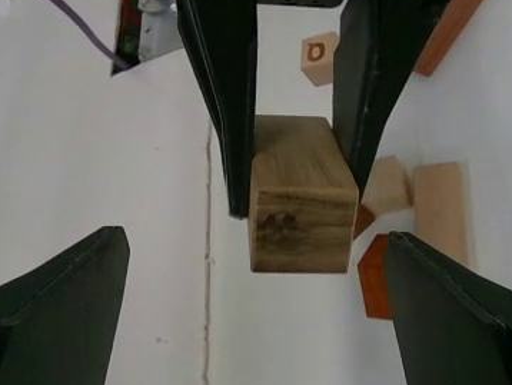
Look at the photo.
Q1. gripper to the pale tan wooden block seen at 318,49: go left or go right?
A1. For the pale tan wooden block seen at 318,49, it's right.

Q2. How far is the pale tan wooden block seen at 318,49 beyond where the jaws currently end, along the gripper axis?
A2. Close to 11.3 inches.

